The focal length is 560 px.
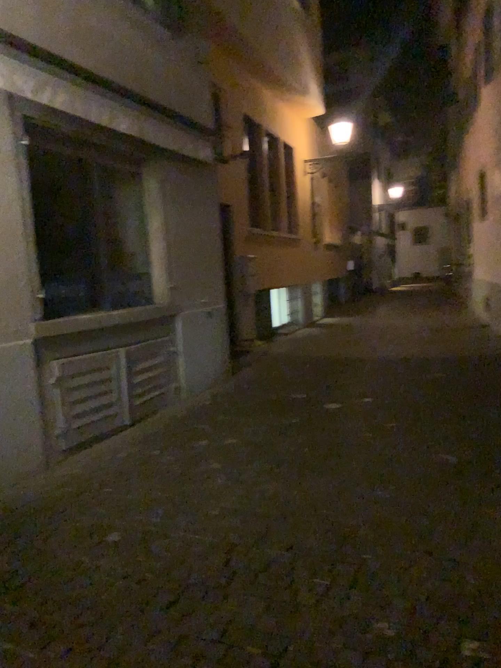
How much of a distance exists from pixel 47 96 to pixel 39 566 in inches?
127

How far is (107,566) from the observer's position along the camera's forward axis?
287 centimetres

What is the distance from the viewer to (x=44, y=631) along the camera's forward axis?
2.38m

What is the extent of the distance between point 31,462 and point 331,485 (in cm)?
224

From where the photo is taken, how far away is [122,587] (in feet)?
8.83

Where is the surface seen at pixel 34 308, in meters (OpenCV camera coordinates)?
(-1.69, -0.15, 4.36)

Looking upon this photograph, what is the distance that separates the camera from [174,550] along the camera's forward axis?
302 cm

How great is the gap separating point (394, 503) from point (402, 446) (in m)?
1.06

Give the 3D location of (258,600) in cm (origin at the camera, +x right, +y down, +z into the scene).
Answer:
(4, 126, 257)

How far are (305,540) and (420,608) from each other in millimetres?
779

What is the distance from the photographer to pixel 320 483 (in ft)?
12.8

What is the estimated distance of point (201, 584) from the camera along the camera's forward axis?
270 centimetres

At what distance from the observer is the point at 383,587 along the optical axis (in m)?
2.66

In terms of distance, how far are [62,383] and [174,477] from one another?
133cm

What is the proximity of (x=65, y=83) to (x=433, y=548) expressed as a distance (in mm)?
4127

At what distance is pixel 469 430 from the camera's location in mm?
4770

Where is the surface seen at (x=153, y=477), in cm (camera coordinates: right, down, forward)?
(-69, 110, 404)

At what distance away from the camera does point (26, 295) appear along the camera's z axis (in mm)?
4223
